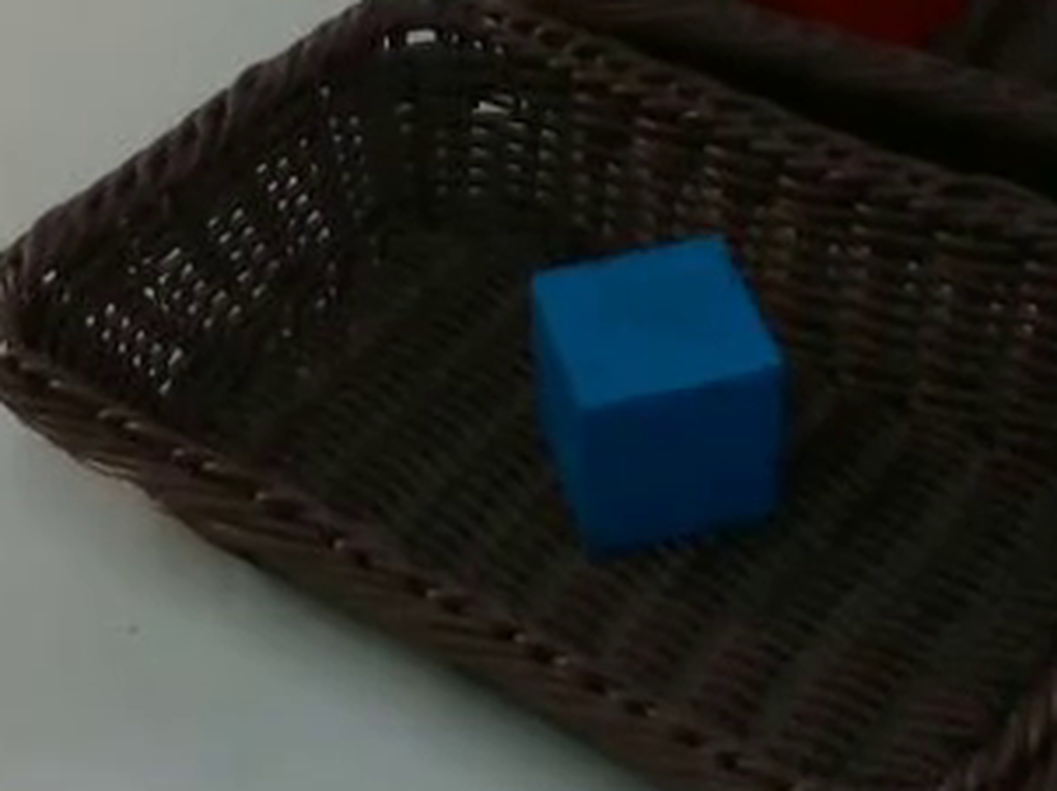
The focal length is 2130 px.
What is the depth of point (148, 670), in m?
0.522
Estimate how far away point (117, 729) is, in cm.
51.0
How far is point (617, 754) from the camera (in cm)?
43.8
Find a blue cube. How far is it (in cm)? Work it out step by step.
Position in the image: (659, 393)
Edge pixels: (630, 252), (693, 535)
Size in pixels = √((693 - 630)² + (535 - 252)²) = 290 px
Physical size ≈ 7.0 cm
Depth = focal length · physical size / size in pixels = 2130 · 7.0 / 290 = 51.4 cm
